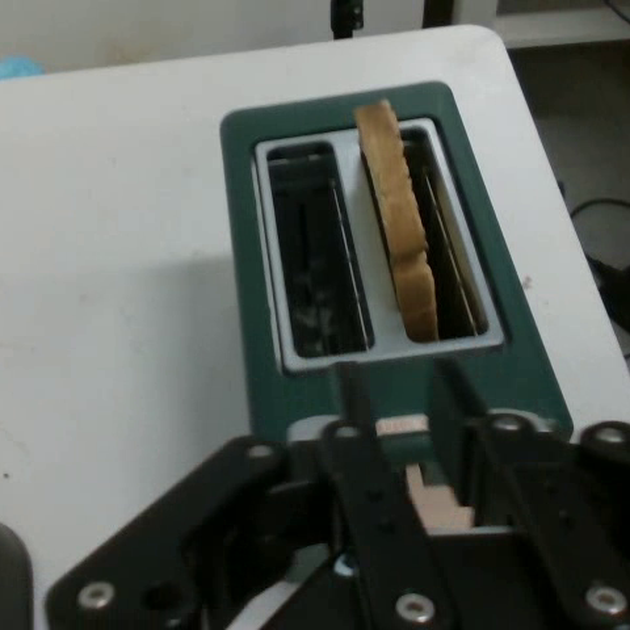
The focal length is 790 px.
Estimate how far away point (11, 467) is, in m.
0.495
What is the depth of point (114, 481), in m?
0.485
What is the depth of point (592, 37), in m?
1.254
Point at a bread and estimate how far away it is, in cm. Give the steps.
Location: (383, 147)
Edges: (381, 227), (421, 217)
Apparent span = sqrt((421 - 381)^2 + (227 - 217)^2) = 41 px
True span: about 1.6 cm
Distance = focal length * true span / apparent span = 790 * 1.6 / 41 = 30.8 cm
